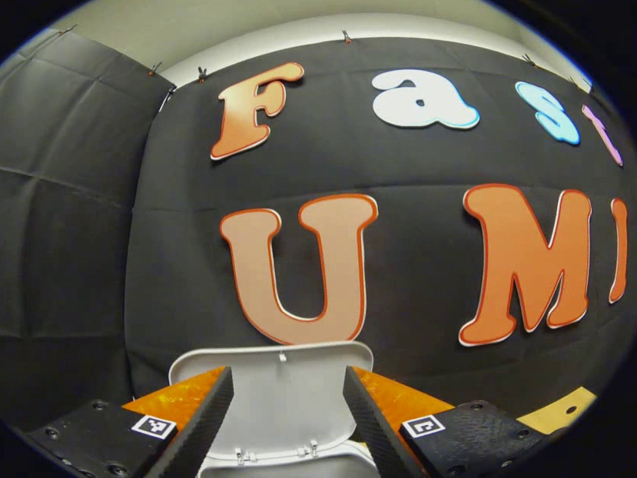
Query: At which pixel can you see the raised lid, and how far away, in centimetres? Answer "None" if you can't see it.
Result: (x=275, y=390), 19.3 cm
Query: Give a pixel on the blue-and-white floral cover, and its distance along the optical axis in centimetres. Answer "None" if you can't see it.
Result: None
